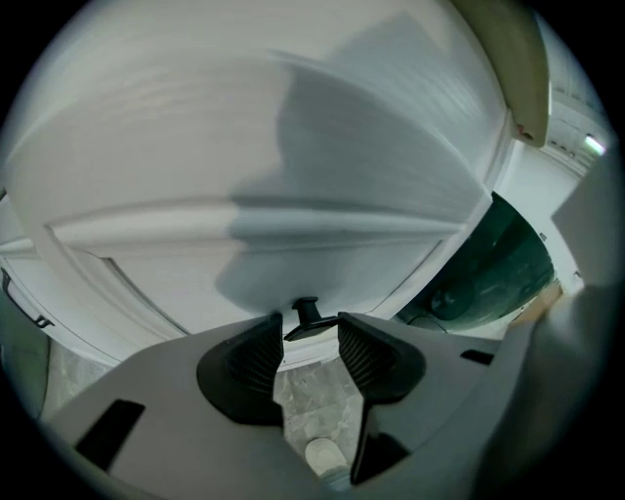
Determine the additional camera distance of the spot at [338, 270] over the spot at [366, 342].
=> 31 millimeters
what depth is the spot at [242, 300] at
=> 89 millimeters
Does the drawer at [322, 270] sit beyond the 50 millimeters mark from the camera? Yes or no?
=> yes
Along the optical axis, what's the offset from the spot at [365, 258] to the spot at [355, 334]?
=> -23 millimeters
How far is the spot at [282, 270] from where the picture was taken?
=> 80 millimeters
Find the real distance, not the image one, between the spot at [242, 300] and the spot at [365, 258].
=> 86 millimeters
